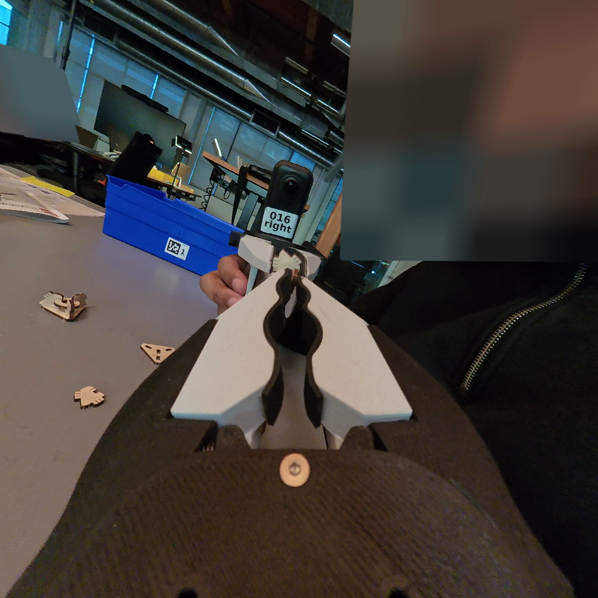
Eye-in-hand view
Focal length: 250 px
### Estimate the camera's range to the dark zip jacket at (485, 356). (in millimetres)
Somewhere near 198 mm.

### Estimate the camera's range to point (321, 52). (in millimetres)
Somewhere near 3380 mm.

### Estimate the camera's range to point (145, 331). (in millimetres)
Somewhere near 259 mm.

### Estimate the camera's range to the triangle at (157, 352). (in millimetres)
Somewhere near 238 mm.

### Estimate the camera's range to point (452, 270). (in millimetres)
Somewhere near 282 mm.

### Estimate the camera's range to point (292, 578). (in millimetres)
Somewhere near 38 mm.

